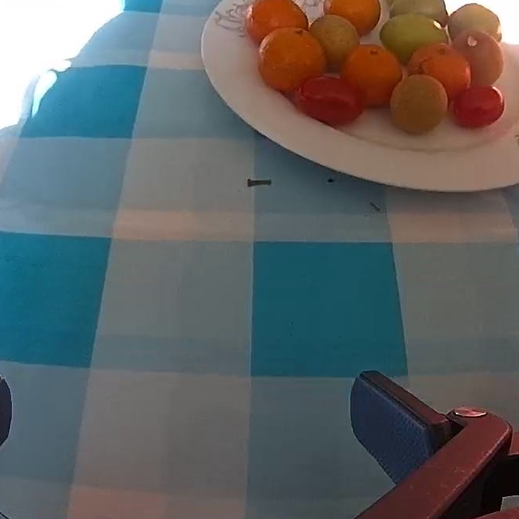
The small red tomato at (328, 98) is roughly 0.030 m across.
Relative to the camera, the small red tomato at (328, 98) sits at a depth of 0.248 m.
